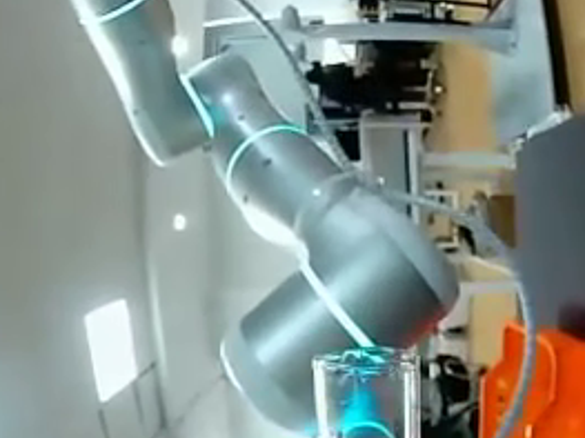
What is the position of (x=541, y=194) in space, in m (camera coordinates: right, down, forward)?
(0.307, -0.040, 0.534)

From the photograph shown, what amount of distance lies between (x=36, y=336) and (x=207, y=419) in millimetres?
2938

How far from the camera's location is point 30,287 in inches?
88.70

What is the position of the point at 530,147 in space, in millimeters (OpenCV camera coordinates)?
(306, -105, 564)

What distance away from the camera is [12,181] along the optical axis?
216.5 centimetres

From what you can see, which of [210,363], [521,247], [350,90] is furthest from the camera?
[210,363]

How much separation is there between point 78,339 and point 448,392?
219.0 centimetres

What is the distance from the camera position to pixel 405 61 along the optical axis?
4441 mm

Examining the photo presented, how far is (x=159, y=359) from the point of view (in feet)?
12.319

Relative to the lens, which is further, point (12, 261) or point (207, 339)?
point (207, 339)

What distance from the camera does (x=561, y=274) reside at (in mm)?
475

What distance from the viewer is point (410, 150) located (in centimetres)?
169.9

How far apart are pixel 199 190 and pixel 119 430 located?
288.1cm

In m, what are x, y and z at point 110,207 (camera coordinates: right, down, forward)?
(-1.348, -0.124, 3.324)

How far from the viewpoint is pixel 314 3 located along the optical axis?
5.416 m

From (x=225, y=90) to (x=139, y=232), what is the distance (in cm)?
352.7

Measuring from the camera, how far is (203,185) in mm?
5347

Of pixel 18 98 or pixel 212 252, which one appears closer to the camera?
pixel 18 98

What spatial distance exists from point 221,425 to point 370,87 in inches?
160.13

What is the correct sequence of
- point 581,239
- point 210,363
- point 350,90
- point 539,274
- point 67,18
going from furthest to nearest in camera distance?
point 210,363 > point 350,90 > point 67,18 > point 539,274 > point 581,239

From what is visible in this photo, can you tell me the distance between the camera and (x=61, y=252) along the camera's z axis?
102.92 inches

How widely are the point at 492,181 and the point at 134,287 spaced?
275.1 centimetres

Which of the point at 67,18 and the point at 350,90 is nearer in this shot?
the point at 67,18
